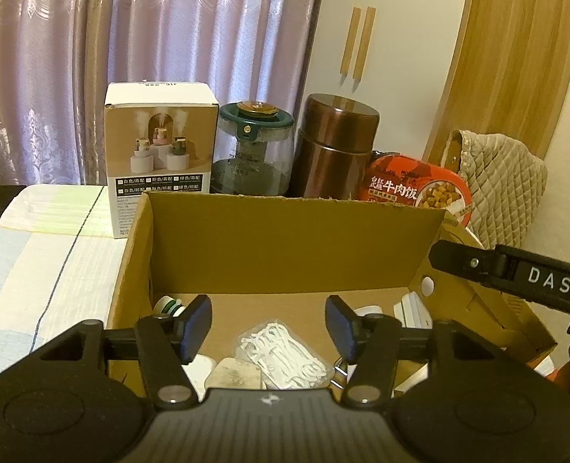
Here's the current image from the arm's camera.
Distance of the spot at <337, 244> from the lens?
Approximately 13.4 in.
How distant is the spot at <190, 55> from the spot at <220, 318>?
Approximately 43.0 in.
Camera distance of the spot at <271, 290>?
Approximately 14.3 in.
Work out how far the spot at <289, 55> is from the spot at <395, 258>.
Approximately 42.4 in.
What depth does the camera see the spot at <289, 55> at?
Approximately 45.5 in.
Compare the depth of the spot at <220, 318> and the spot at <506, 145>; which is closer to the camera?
The spot at <220, 318>.
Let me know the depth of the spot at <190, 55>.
Approximately 41.6 in.
